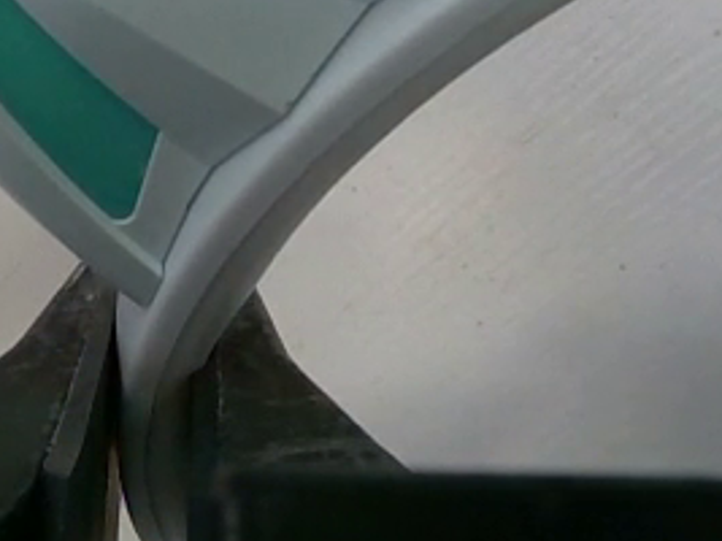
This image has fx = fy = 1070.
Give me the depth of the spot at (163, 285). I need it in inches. 3.6 inches.
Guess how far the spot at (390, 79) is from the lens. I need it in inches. 2.9 inches.
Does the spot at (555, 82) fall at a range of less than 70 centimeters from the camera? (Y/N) Y.
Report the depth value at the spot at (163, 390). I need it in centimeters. 10.3 centimeters.
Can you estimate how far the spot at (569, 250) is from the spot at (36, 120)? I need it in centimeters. 26.7 centimeters.
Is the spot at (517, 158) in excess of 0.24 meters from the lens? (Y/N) Y.
